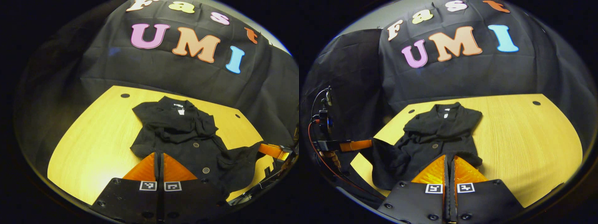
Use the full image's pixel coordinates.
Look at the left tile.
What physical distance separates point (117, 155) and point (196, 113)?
39.3 cm

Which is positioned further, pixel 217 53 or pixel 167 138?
pixel 217 53

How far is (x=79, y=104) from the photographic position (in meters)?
0.750

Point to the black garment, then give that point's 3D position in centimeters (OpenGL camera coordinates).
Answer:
[179,134], at (9.6, -8.1, -30.0)

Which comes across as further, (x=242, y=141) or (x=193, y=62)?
(x=193, y=62)

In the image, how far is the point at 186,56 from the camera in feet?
1.883

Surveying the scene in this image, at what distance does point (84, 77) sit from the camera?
727 mm

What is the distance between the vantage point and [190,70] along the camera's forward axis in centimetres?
63.6

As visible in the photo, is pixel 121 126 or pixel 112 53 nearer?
pixel 121 126

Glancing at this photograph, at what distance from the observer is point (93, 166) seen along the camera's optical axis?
0.636 feet

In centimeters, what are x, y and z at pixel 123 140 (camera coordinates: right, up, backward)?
(-8.1, -9.9, -28.8)

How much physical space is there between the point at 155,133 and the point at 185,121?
4.79 inches

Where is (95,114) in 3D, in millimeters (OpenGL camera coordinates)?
(-226, -10, -371)

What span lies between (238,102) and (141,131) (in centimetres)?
89.3

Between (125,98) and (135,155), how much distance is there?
0.348 m

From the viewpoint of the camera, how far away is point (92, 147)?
0.244 meters

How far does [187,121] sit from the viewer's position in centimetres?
33.5

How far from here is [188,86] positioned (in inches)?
28.19

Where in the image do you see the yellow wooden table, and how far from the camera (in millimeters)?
(95,145), 250 millimeters
